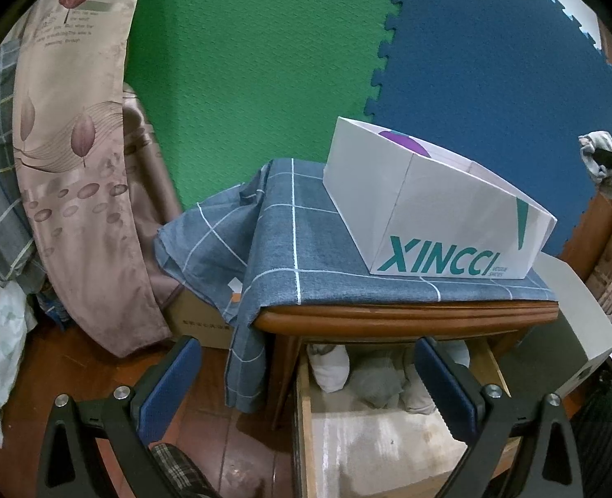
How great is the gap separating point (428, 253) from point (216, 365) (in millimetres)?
589

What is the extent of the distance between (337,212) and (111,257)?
1.505 ft

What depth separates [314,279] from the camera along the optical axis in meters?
0.197

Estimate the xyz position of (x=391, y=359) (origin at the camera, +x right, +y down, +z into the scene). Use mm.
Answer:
(139, 177, 365)

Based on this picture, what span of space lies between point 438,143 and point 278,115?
0.385 meters

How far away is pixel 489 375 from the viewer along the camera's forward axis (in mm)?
327

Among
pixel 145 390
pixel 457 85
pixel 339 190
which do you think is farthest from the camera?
pixel 457 85

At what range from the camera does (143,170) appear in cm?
51.4

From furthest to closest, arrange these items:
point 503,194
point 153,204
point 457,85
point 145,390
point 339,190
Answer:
point 153,204 > point 457,85 > point 339,190 > point 503,194 > point 145,390

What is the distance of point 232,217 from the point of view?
46.4cm

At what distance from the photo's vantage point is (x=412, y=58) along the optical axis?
0.403 m

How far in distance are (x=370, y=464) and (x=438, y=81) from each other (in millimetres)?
736

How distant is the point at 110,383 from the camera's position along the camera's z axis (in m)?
0.440

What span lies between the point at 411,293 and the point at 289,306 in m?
0.104

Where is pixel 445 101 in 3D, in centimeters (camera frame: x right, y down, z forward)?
(32.4, -35.3, 45.3)

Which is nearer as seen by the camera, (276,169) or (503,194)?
(503,194)

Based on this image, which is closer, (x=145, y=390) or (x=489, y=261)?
(x=145, y=390)

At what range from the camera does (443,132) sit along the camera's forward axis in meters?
0.499

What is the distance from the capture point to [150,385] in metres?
0.064

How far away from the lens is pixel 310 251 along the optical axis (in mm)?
233

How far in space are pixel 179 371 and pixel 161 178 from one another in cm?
58.6

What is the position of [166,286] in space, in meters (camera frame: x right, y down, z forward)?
(-0.301, 0.076, 0.483)

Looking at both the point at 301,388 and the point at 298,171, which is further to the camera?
the point at 298,171
